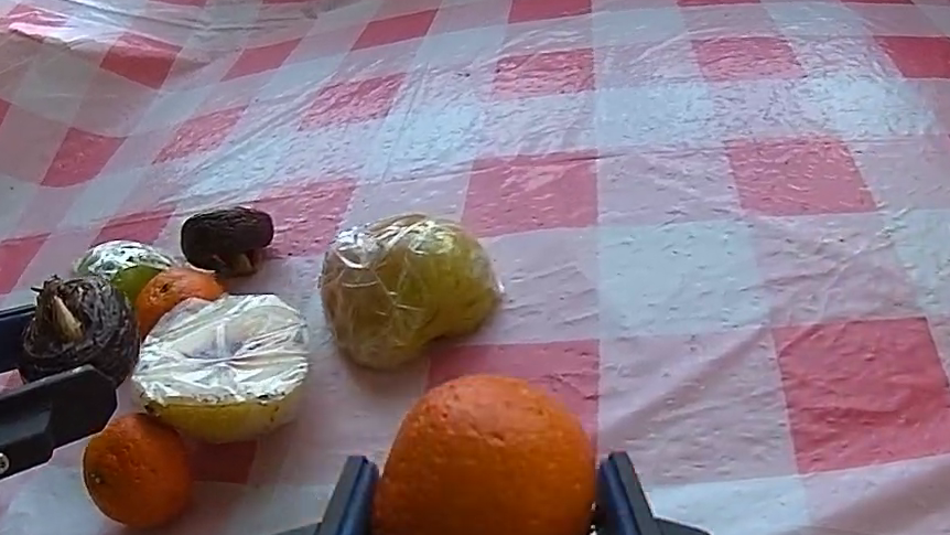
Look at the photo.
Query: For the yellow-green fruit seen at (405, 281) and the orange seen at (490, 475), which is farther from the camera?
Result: the yellow-green fruit
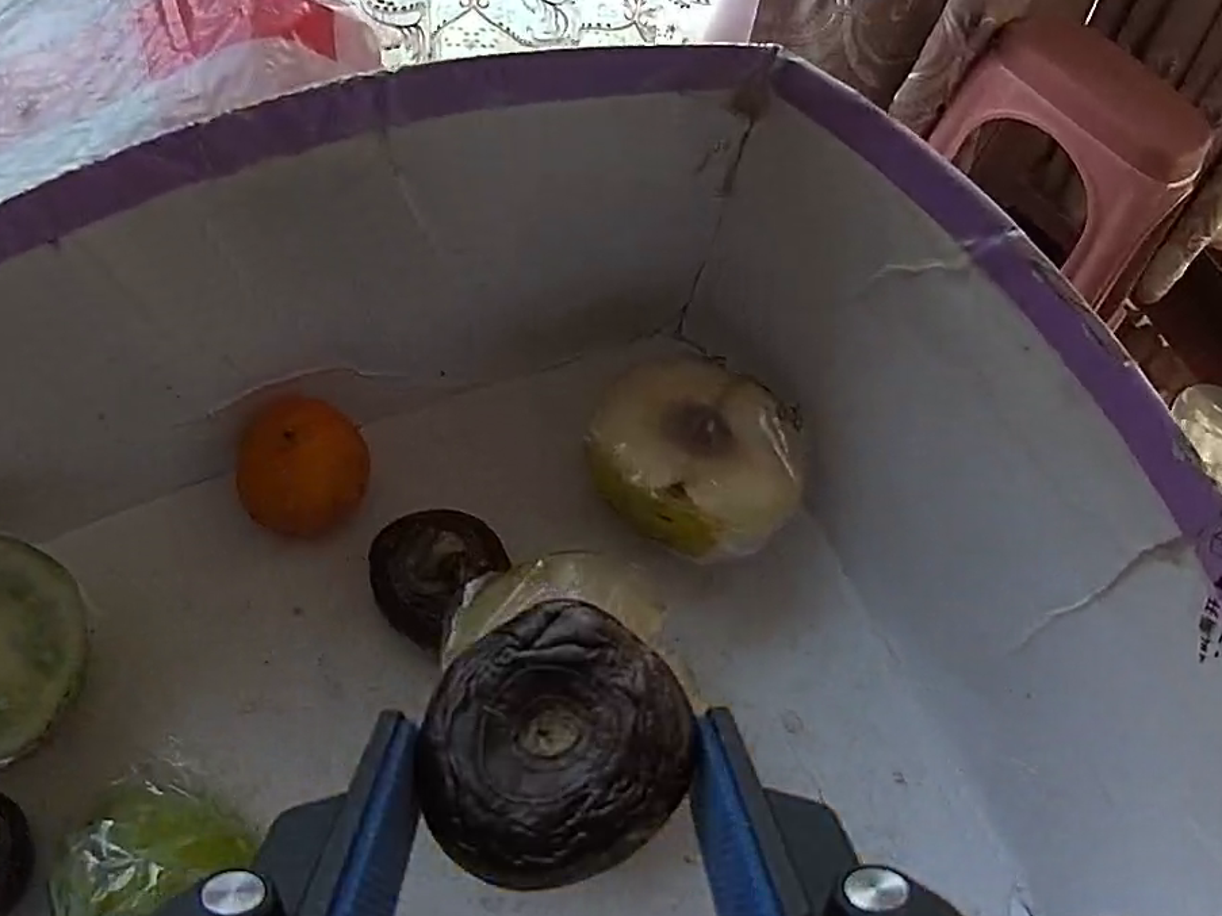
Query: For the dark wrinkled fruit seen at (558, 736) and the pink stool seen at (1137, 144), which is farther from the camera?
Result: the pink stool
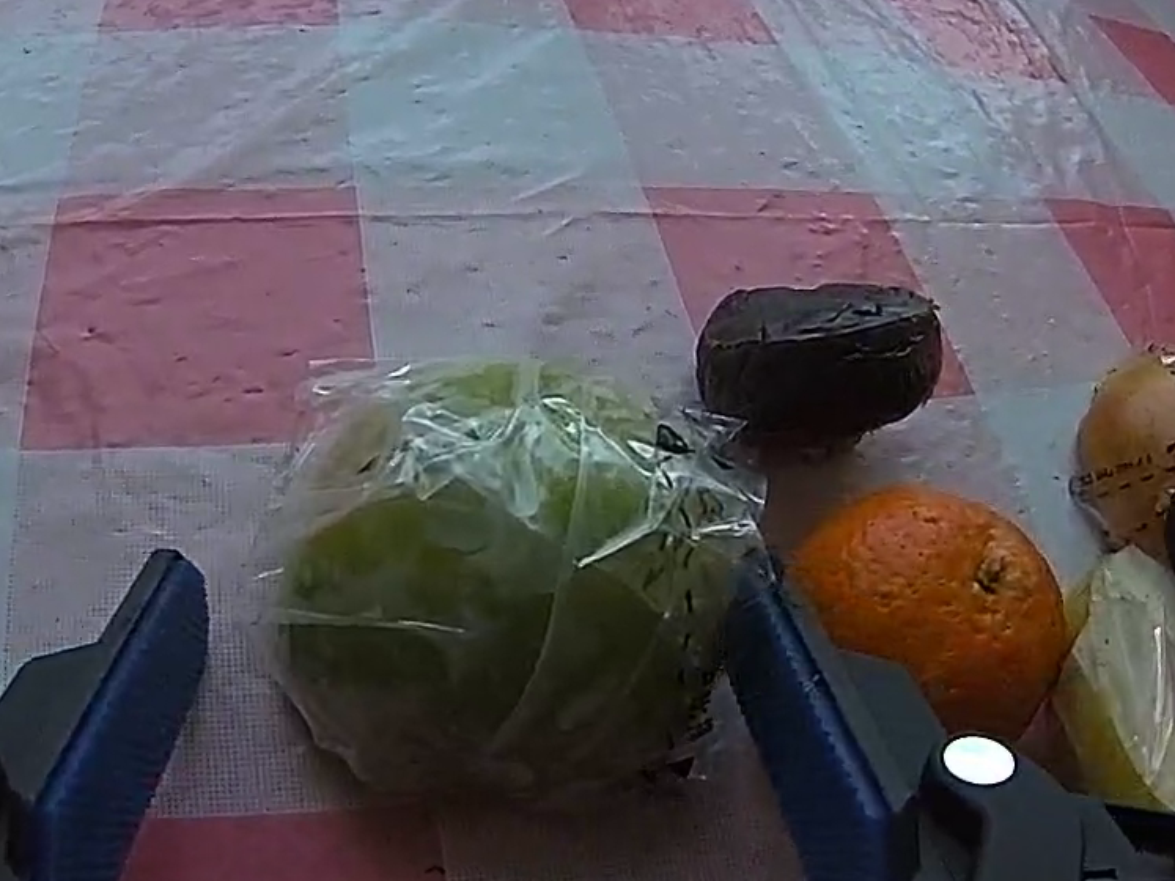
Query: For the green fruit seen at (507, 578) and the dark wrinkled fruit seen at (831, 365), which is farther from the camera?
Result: the dark wrinkled fruit
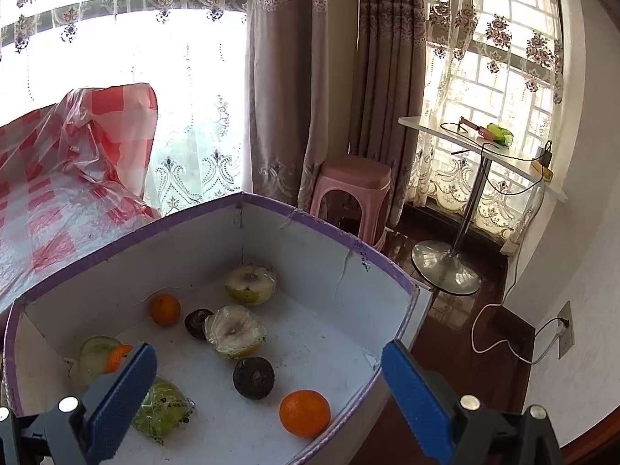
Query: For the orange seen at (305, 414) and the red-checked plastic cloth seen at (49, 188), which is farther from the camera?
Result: the red-checked plastic cloth
